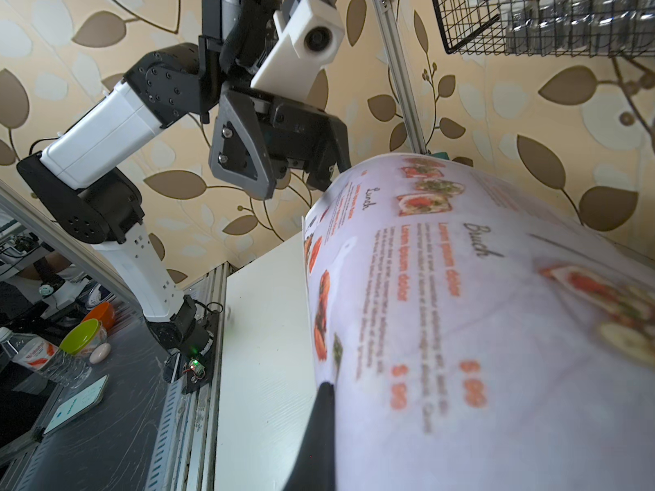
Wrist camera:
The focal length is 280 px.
Find the real distance, not the image one, between the surface at (437, 119) and the surface at (507, 336).
Options: 73.6 centimeters | 43.6 centimeters
Answer:
73.6 centimeters
Which is the more faraway one, the surface at (269, 371) or the surface at (507, 336)?
Options: the surface at (269, 371) | the surface at (507, 336)
Answer:
the surface at (269, 371)
So how much further back is the surface at (156, 203) than the surface at (437, 119), then?
Options: 12.7 centimeters | 6.2 centimeters | 3.0 centimeters
Answer:
12.7 centimeters
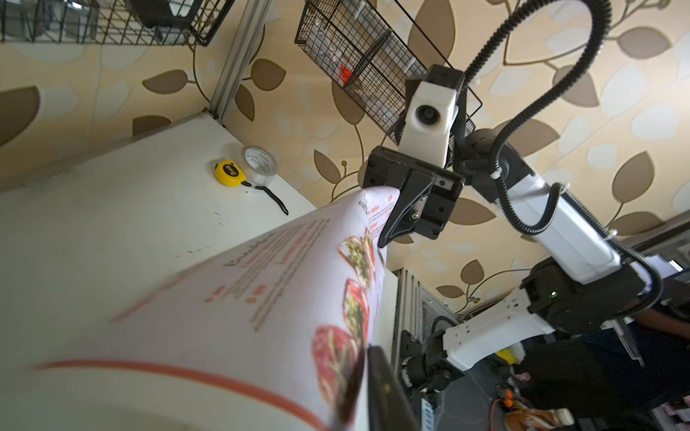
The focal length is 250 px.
Find the real distance, not the image one, between the surface at (342, 366) and the surface at (200, 116).
Options: 35.9 centimeters | 74.9 centimeters | 8.3 centimeters | 17.3 centimeters
Answer:
74.9 centimeters
Which is the more faraway one, the surface at (200, 116) or the surface at (342, 366)?
Options: the surface at (342, 366) | the surface at (200, 116)
Answer:
the surface at (200, 116)
So how much further back is the surface at (222, 121) than the surface at (198, 190), then?
Options: 14.8 centimeters | 21.7 centimeters
Answer:
21.7 centimeters
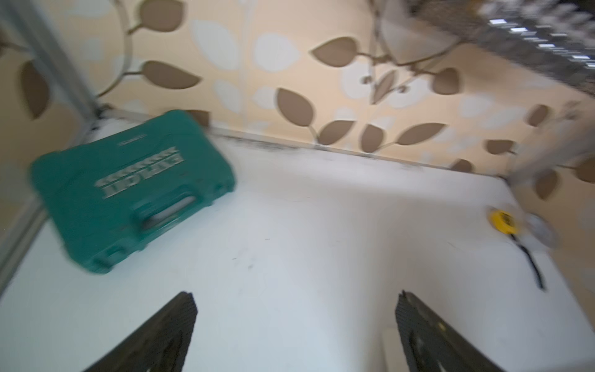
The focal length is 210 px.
Find the real distance, not the image one, between the surface at (202, 327) and the surface at (517, 157).
Options: 92.8 centimeters | 45.5 centimeters
Answer:
92.8 centimeters
Which is the more faraway one, the surface at (99, 152) or the surface at (517, 157)?
Options: the surface at (99, 152) | the surface at (517, 157)
Answer:
the surface at (517, 157)
So how much further back is the surface at (284, 118) than the surface at (253, 192), then?
Options: 4.3 centimeters | 6.6 centimeters
Answer:
6.6 centimeters
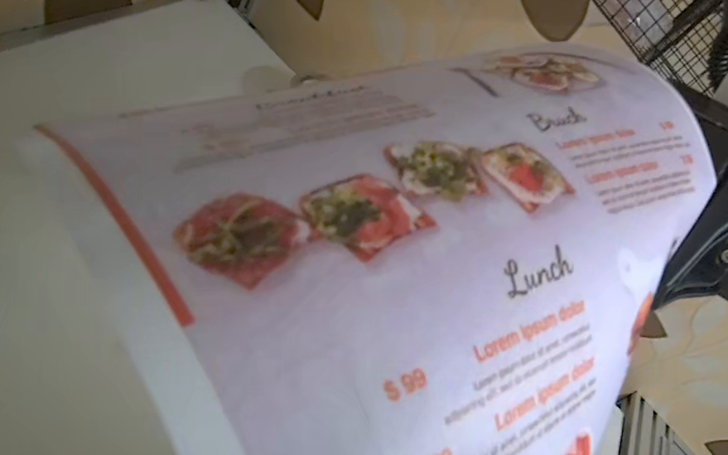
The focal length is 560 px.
Find the real distance, not the image one, between the surface at (441, 387) and the surface at (658, 83).
Options: 13.2 centimeters | 25.9 centimeters
Answer:
13.2 centimeters
Which is the more faraway one, the surface at (666, 440) or the surface at (571, 446)?
Options: the surface at (666, 440) | the surface at (571, 446)
Answer:
the surface at (666, 440)
So how much further back is the surface at (658, 83) than the surface at (561, 329), then?
Options: 3.3 centimeters | 12.5 centimeters | 6.4 centimeters
Answer:
6.4 centimeters
